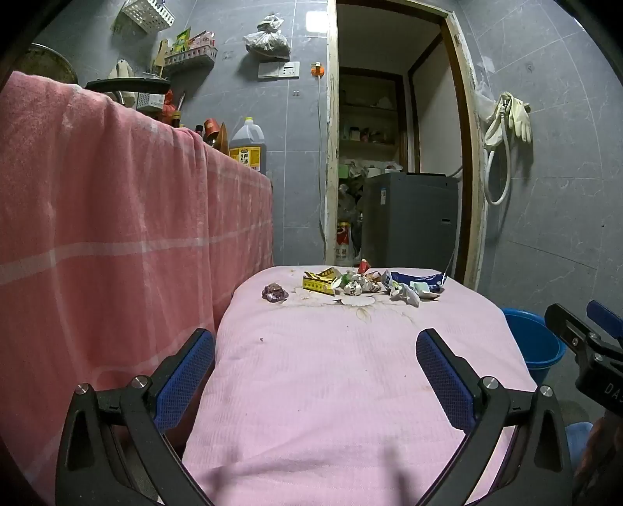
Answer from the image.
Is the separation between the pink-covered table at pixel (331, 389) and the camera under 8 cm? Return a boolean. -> False
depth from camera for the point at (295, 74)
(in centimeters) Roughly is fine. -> Approx. 75 cm.
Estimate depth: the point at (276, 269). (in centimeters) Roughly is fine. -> Approx. 54 cm.
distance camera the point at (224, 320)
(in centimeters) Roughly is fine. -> Approx. 32 cm.
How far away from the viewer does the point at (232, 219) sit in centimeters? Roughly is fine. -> Approx. 42 cm.
